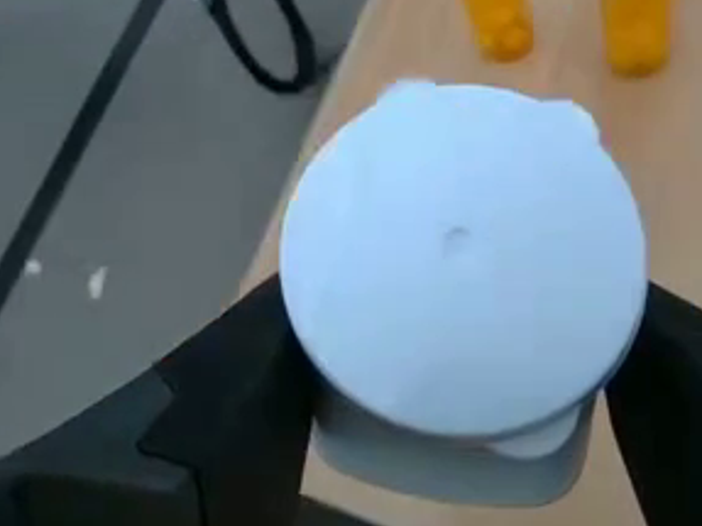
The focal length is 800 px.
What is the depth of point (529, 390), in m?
0.08
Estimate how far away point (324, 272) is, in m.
0.08
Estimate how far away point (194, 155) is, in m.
1.61
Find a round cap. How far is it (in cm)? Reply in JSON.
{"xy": [465, 270], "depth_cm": 8.1}
